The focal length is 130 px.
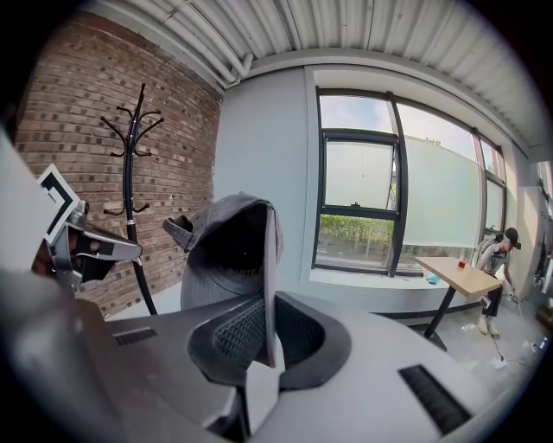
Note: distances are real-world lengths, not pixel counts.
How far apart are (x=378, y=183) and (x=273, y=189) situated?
3.757 feet

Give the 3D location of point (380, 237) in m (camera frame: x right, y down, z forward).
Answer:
(1.222, 0.134, 1.257)

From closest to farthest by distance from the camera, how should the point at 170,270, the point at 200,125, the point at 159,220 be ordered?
the point at 159,220 → the point at 170,270 → the point at 200,125

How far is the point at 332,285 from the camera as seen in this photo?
3.767 feet

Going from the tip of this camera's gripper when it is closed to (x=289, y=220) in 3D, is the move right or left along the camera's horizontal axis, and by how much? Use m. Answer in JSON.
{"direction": "right", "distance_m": 0.151}

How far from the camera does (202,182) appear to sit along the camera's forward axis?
4.195 feet

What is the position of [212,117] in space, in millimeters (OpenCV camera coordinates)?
(-745, -1297, 1201)

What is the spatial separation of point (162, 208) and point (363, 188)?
6.374 ft

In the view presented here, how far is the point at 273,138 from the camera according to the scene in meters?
1.156

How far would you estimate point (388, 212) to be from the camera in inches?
45.09

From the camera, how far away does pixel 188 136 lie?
3.261 ft

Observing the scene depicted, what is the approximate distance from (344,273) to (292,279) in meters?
0.590

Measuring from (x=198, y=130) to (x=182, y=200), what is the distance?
2.526 ft

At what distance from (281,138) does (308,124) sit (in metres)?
0.301

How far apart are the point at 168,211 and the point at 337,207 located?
1635 mm

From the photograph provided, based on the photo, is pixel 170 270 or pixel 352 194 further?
pixel 352 194

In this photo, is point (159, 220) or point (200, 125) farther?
point (200, 125)

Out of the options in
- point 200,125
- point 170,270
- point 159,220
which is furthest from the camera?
point 200,125

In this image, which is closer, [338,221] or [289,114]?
[289,114]

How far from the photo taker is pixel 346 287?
1104 millimetres

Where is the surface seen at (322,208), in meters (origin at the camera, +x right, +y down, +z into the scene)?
(0.522, -0.192, 1.355)

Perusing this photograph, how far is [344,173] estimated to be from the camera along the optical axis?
49.88 inches

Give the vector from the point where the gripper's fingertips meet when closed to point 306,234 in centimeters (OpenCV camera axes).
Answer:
(29.9, 3.1, 106.8)

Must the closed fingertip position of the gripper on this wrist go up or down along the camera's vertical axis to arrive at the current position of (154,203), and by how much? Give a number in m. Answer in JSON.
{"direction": "up", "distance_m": 0.228}

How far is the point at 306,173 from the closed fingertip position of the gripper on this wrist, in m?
1.168

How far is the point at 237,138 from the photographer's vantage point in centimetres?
127.8

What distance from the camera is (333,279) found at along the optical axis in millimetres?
1212
